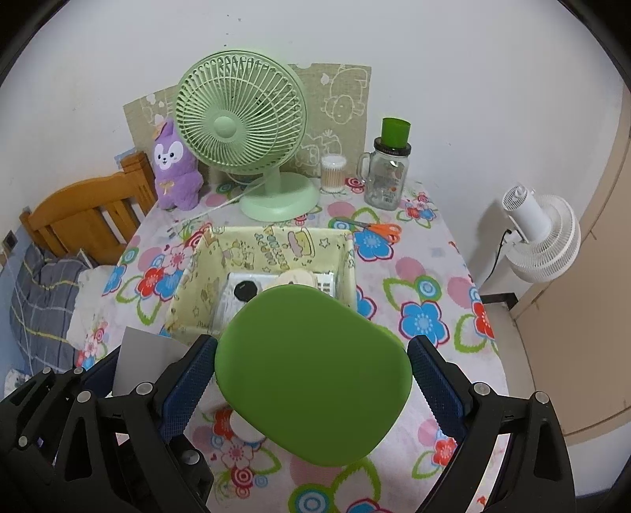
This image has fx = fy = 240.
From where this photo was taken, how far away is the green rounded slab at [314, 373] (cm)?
10.2cm.
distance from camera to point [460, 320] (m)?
0.321m.
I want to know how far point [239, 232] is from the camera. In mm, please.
309mm.
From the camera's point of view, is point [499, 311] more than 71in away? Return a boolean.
False
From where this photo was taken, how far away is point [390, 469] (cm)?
19.9cm.
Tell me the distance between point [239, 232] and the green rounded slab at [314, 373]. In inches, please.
9.8in.
